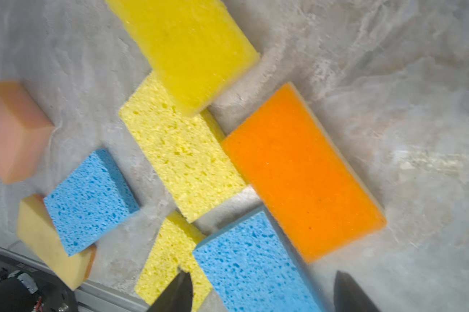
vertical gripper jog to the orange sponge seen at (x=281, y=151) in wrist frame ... Up 0.4cm
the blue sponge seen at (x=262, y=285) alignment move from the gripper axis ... Right 0.2cm, down 10.8cm
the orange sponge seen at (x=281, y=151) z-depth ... 18.0cm
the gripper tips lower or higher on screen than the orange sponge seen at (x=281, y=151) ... Lower
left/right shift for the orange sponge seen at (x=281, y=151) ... Right 1.6cm
